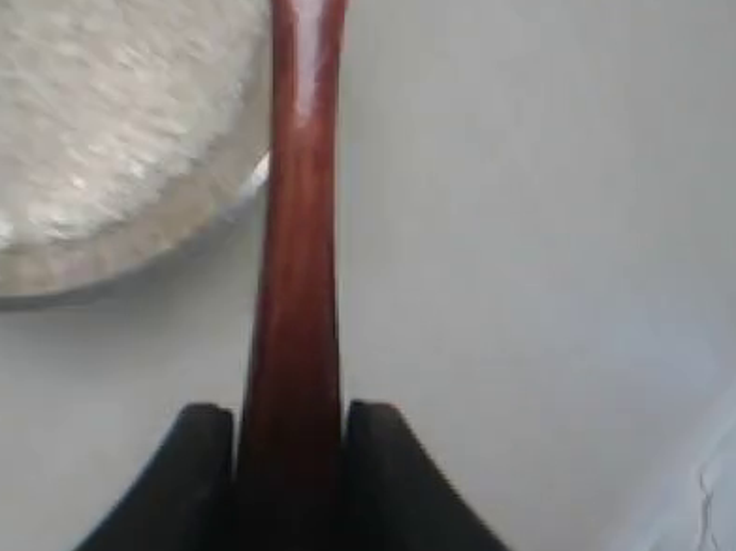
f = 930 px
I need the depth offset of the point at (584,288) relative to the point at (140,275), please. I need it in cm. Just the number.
23.6
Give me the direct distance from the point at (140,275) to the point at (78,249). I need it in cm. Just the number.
1.8
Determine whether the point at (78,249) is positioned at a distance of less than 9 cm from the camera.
no
